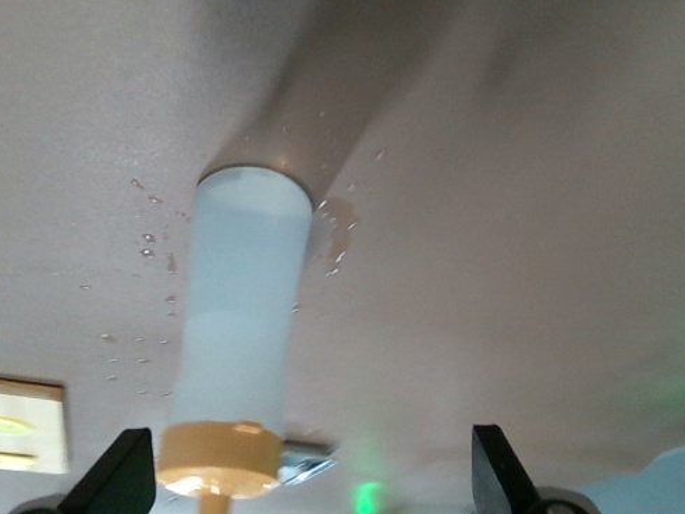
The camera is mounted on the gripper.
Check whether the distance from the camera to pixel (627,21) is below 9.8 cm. nope
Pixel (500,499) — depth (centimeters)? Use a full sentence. The estimated depth of pixel (500,499) from the camera is 12.1 cm.
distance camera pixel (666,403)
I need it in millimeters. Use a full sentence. Along the camera's viewing axis, pixel (666,403) is 621 mm out.
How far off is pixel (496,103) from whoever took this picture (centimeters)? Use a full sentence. Measured from the camera, pixel (496,103) is 26.1 cm away.
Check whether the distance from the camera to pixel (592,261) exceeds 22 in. nope
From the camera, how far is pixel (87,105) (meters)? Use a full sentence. The depth of pixel (87,105) is 0.264 m.
